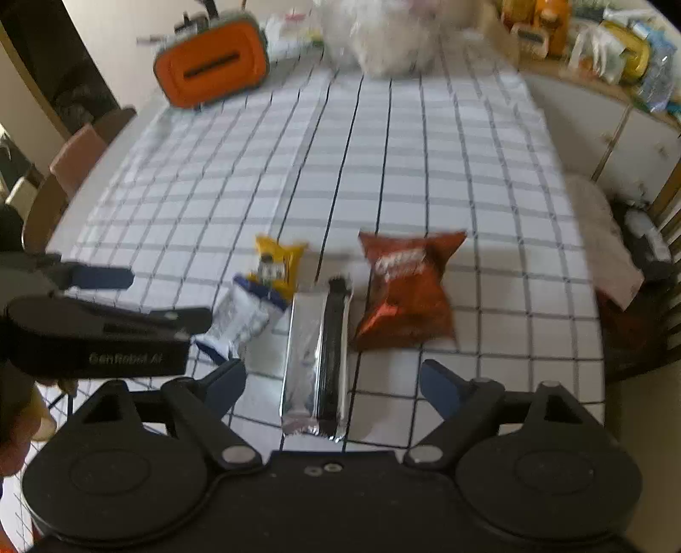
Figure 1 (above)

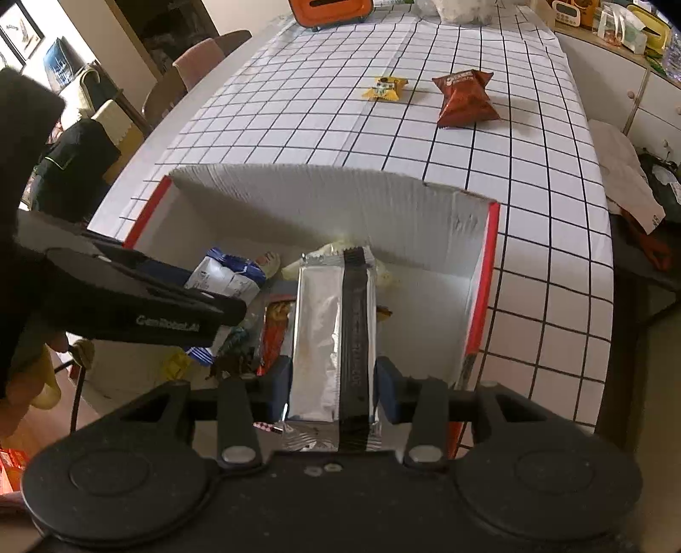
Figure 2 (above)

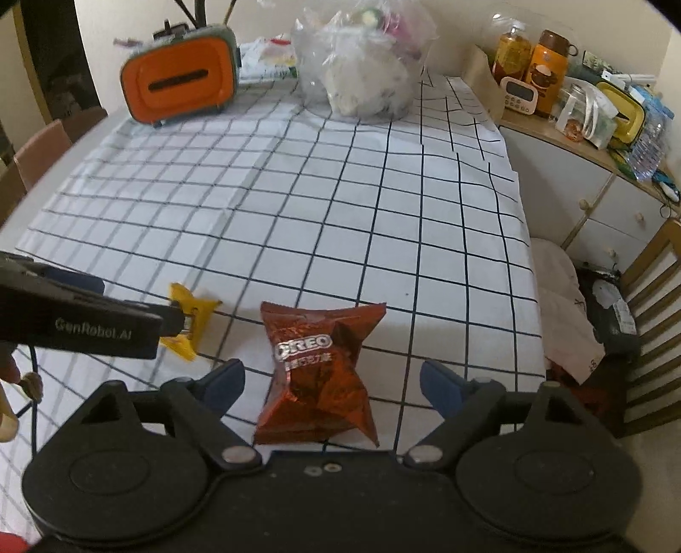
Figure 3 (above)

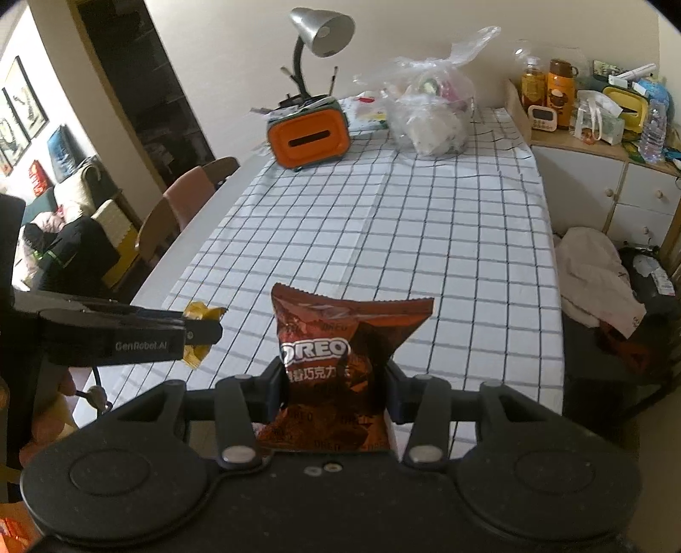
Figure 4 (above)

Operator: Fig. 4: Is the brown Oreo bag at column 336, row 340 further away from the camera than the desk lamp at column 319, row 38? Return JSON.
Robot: {"estimate": false}
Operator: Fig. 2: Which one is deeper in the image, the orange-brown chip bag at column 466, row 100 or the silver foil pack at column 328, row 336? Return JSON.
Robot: {"estimate": "orange-brown chip bag"}
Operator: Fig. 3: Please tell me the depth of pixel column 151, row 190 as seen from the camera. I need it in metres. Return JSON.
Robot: {"estimate_m": 0.337}
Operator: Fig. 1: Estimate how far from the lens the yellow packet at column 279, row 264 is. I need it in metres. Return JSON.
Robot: {"estimate_m": 0.264}
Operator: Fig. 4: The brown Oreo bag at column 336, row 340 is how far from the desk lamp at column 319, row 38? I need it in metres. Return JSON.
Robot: {"estimate_m": 0.785}
